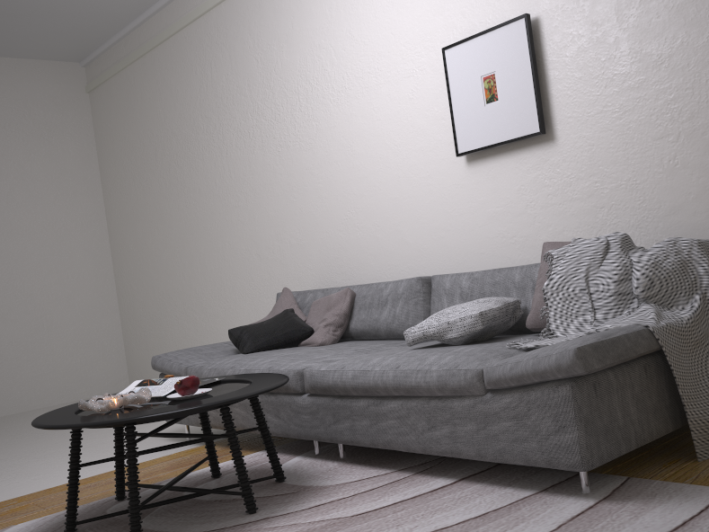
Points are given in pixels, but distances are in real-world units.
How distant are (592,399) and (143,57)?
5.69m

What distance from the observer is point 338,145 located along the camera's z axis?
5.04 metres

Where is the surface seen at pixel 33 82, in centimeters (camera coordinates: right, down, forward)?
(-298, -171, 771)

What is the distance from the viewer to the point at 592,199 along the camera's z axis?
360 cm

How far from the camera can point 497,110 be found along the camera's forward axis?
3.91m

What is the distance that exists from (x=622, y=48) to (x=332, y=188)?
221 cm

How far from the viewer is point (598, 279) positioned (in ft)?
9.90

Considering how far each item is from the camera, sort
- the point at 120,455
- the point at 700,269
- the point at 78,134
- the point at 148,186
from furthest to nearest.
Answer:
1. the point at 78,134
2. the point at 148,186
3. the point at 120,455
4. the point at 700,269

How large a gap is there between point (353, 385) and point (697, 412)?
4.31 ft

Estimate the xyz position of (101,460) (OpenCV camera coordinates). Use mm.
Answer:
(-936, 725, 3051)

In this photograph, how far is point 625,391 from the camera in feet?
8.40

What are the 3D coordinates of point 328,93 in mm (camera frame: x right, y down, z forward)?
(-162, -1086, 5062)

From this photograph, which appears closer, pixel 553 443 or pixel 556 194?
pixel 553 443

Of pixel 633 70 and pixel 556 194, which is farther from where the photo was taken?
pixel 556 194

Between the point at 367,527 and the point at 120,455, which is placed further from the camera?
the point at 120,455

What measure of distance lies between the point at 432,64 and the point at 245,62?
1.91 m

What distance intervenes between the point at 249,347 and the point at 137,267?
3.53m

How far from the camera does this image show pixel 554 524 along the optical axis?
2.26 m

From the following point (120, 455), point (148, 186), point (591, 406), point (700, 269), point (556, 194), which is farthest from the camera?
point (148, 186)

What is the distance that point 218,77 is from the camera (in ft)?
20.0

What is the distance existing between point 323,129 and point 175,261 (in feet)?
7.81

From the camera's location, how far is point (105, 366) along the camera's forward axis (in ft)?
25.8

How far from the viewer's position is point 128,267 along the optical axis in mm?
7728
